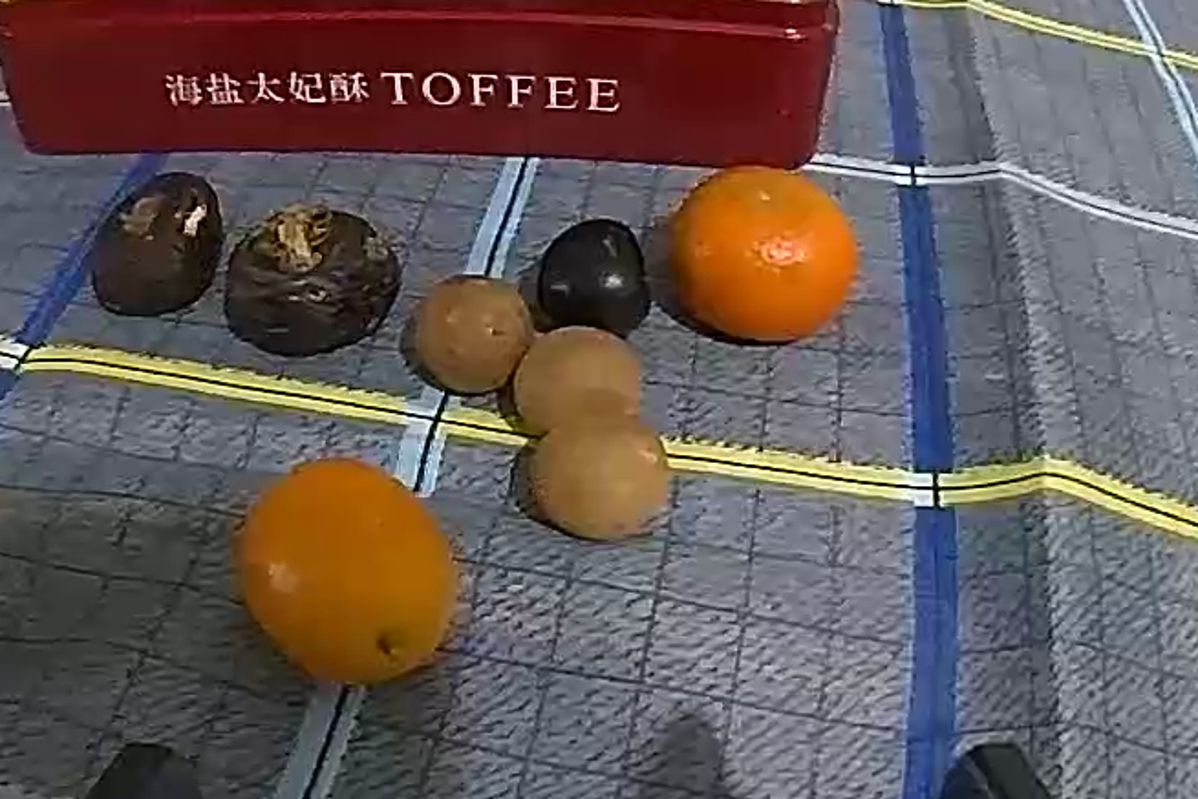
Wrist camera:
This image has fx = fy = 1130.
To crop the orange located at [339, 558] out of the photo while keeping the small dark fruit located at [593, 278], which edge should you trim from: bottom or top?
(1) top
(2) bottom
(2) bottom
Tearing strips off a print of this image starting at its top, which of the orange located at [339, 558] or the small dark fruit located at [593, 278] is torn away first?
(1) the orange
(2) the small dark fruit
(2) the small dark fruit
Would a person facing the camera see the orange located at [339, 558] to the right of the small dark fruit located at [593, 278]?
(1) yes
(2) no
(1) yes
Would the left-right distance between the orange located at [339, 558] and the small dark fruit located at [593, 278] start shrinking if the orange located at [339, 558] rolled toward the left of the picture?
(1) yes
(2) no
(2) no
